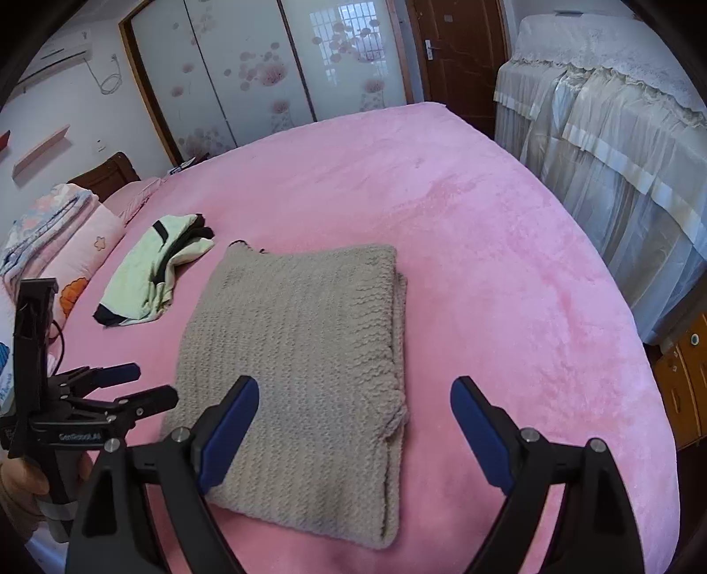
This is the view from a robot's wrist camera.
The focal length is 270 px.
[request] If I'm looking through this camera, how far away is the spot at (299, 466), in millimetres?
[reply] ~193mm.
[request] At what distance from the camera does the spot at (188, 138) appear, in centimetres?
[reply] ~172.1cm.
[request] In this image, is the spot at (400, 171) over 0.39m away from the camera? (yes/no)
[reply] Yes.
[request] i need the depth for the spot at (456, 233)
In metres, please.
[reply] ~0.359m.
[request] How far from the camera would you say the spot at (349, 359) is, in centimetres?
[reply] ~21.4cm.
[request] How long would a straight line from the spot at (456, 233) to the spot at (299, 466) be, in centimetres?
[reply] ~34.6cm.
